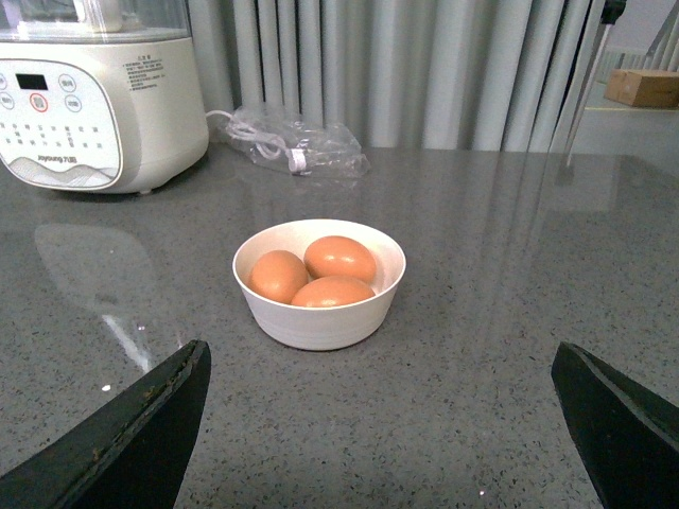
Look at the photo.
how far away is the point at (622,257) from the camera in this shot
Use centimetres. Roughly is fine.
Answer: 40 centimetres.
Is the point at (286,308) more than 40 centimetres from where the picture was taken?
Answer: No.
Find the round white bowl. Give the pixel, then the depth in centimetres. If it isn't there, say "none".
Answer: (319,323), 26 centimetres
